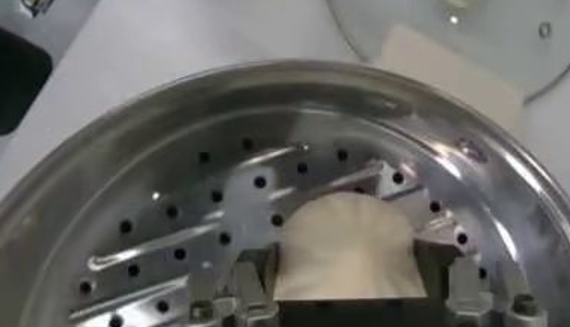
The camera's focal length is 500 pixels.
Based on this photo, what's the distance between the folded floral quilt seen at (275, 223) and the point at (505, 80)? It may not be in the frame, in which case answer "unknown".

unknown

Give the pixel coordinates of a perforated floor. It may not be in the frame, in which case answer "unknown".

(154, 255)

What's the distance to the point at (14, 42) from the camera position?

Around 88.3 centimetres.

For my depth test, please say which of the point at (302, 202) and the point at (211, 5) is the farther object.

The point at (211, 5).

